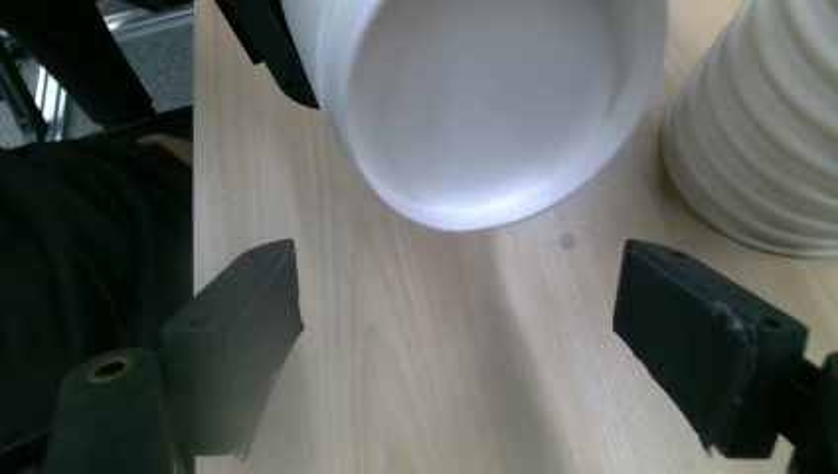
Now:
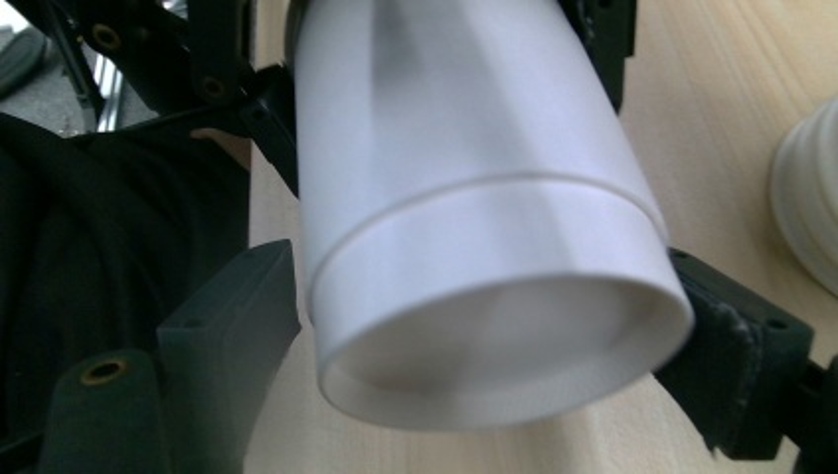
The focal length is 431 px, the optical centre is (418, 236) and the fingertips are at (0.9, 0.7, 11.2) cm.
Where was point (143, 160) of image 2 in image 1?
[86, 163]
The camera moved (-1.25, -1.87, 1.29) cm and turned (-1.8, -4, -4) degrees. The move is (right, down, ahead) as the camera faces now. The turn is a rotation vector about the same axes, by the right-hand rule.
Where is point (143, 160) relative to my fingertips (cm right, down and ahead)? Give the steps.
In image 1: (86, 163)
Lens distortion: small
Without the rotation = (86, 163) rotated by (1.8, 4, 4) degrees = (136, 132)
Shift in y = 132 - 160 = -28 px
Pixels from centre = 132 - 236 = -104 px
Depth = (focal length · move down - pixels from centre · move ahead) / shift = (431 · (-1.87) - (-104) · 1.29) / (-28) = (-805.97 - (-134.16)) / (-28) = -671.81 / (-28) = 24.0 cm
Right of the camera ≈ -15.5 cm
Down from the camera ≈ -4.2 cm
Offset = (right, down, depth) - fingertips = (-15.5, -4.2, 24.0) - (0.9, 0.7, 11.2) = (-16.4, -4.9, 12.8) cm
Between the fingers? no
